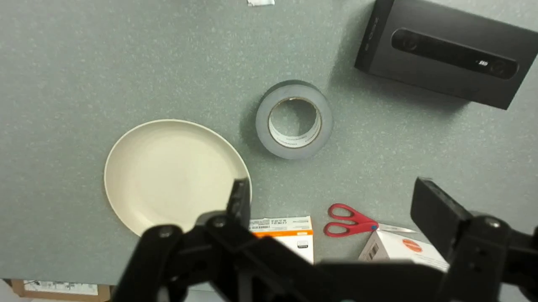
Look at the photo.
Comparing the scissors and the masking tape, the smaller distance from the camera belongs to the masking tape.
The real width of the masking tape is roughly eleven centimetres.
